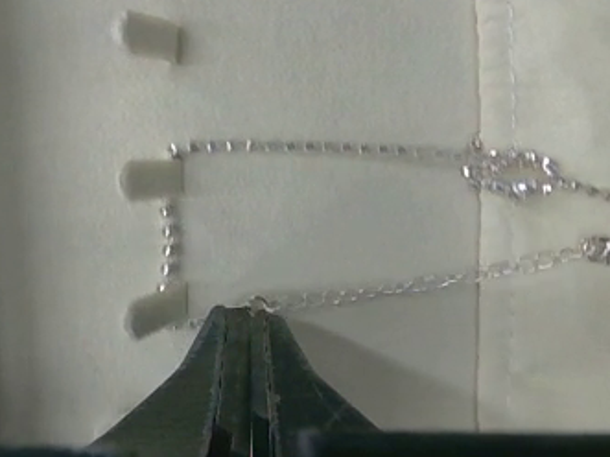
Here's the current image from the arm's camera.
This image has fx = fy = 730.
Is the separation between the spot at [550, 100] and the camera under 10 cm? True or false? False
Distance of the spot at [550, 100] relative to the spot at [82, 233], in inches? About 4.2 in apart.
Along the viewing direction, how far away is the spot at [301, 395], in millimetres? Roughly 95 mm from the viewpoint.
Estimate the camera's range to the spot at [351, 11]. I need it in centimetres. It's 15.9 cm away.
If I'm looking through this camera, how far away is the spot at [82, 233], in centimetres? Around 15.5 cm.
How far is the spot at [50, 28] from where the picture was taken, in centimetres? I'd say 14.9 cm.
